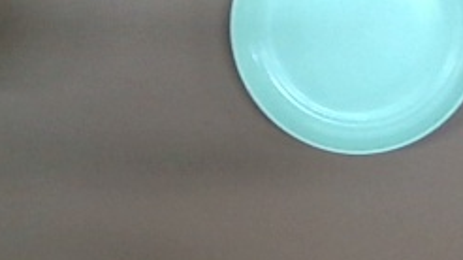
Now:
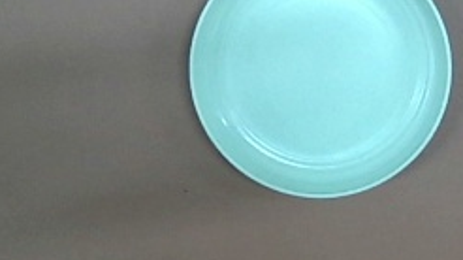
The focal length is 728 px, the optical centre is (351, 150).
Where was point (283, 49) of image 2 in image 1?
[325, 2]
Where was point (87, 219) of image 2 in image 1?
[108, 133]
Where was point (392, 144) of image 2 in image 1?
[414, 113]
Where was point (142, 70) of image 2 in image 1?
out of view
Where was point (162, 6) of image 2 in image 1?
out of view
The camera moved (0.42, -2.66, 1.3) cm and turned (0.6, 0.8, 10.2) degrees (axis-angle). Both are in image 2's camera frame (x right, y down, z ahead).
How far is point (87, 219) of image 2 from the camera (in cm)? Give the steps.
Same point in image 1: (108, 133)
Lens distortion: small
With the camera's turn undone = (108, 133) rotated by (-0.6, -0.8, -10.2) degrees = (98, 185)
Shift in y = 185 - 219 = -34 px
Pixels from centre = 185 - 150 = 35 px
Depth = (focal length * move down - pixels from centre * move ahead) / shift = (728 * (-2.66) - 35 * 1.3) / (-34) = (-1936.48 - 45.5) / (-34) = -1981.98 / (-34) = 58.3 cm
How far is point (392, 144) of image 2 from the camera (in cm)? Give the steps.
Same point in image 1: (414, 113)
Lens distortion: small
With the camera's turn undone = (414, 113) rotated by (-0.6, -0.8, -10.2) degrees = (397, 111)
Shift in y = 111 - 144 = -33 px
Pixels from centre = 111 - 150 = -39 px
Depth = (focal length * move down - pixels from centre * move ahead) / shift = (728 * (-2.66) - (-39) * 1.3) / (-33) = (-1936.48 - (-50.7)) / (-33) = -1885.78 / (-33) = 57.1 cm
